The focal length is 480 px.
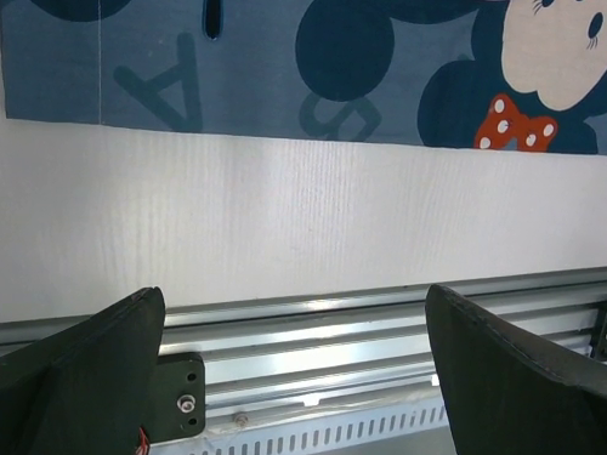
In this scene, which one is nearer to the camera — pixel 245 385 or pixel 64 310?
pixel 64 310

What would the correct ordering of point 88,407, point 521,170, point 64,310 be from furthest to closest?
point 521,170, point 64,310, point 88,407

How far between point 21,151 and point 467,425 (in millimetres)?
272

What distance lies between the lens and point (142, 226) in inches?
12.10

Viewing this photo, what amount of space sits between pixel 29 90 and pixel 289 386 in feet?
0.927

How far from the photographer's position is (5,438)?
0.220ft

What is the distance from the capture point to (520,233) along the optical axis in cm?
42.5

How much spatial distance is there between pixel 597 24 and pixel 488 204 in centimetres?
16.2

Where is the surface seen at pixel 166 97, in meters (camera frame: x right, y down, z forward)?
(-0.083, -0.079, 0.287)

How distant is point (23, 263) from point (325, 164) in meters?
0.208

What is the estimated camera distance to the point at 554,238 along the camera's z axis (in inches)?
17.36

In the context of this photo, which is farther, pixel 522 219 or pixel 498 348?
pixel 522 219

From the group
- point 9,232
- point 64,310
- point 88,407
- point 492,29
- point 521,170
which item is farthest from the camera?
point 521,170

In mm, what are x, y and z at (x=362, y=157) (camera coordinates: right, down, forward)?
(42, -51, 346)

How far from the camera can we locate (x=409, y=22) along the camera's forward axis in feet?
1.065

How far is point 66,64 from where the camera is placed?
10.34 inches

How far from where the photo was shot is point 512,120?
379 millimetres

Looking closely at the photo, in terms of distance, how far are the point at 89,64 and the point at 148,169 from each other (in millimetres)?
68

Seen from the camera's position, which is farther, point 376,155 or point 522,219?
point 522,219

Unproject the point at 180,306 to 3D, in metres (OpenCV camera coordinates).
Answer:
(-0.088, 0.056, 0.335)

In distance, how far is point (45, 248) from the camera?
0.290 metres

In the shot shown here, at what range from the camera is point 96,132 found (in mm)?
280

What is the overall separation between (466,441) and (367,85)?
26.2 centimetres
